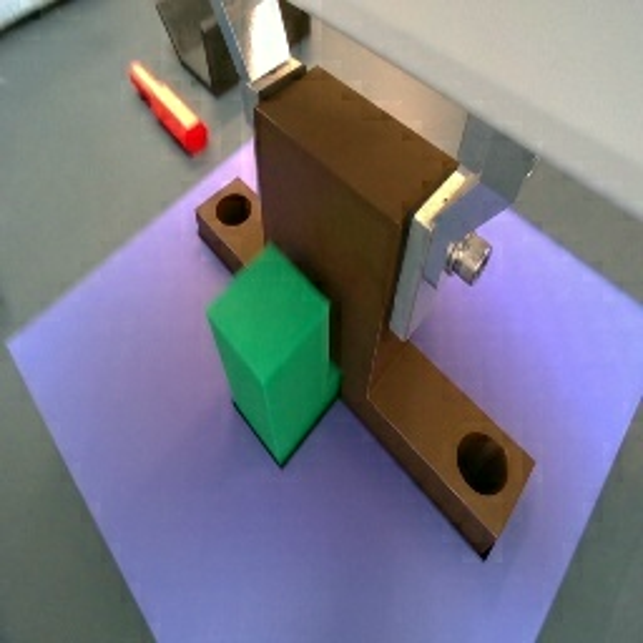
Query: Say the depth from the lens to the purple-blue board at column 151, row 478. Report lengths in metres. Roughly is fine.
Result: 0.16 m.
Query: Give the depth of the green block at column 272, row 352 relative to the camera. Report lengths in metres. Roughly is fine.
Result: 0.12 m.
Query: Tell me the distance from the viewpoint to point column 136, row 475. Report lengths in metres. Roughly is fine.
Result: 0.16 m.
